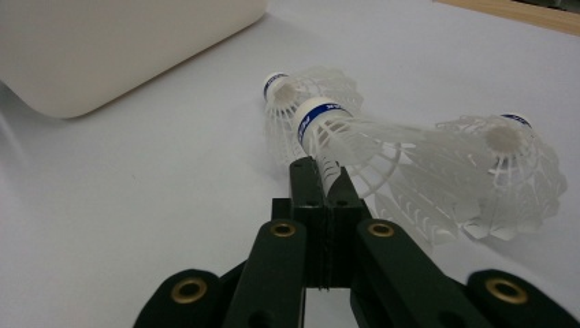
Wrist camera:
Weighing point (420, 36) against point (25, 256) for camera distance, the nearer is point (25, 256).
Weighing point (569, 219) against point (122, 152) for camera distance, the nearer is point (569, 219).
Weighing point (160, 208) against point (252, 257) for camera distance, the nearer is point (252, 257).
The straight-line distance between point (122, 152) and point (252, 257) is 19.0 cm.
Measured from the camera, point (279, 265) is 6.0 cm away.
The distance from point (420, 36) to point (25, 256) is 34.3 cm.
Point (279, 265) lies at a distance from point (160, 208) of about 14.2 cm.
